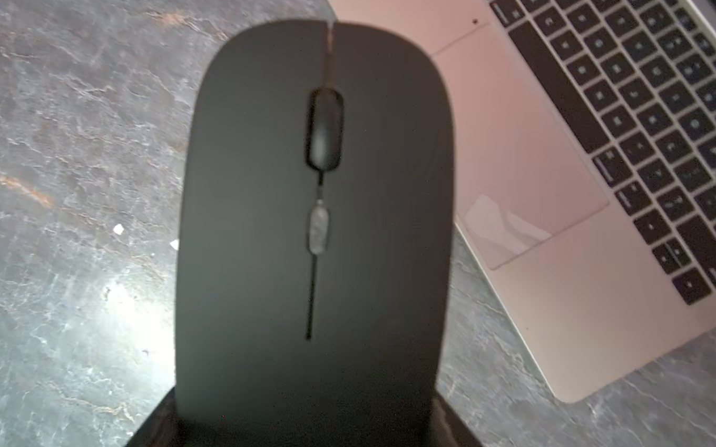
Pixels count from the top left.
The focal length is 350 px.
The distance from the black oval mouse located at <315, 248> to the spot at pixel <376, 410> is thirty-four millimetres.
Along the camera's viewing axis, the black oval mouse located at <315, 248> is sixty-nine millimetres out.
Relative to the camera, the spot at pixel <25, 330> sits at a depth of two hundred thirty-four millimetres.
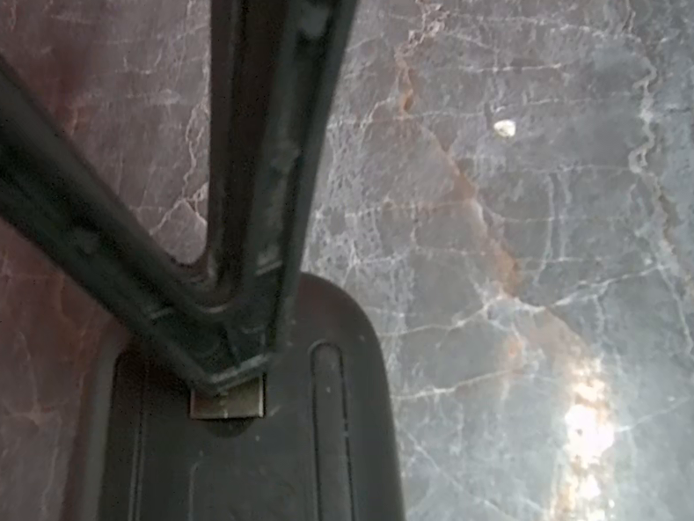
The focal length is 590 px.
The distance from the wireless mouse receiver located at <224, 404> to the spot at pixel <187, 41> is one hundred nine millimetres.
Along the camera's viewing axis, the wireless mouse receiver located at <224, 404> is eighty-nine millimetres out.
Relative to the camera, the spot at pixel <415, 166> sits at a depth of one hundred forty-six millimetres.
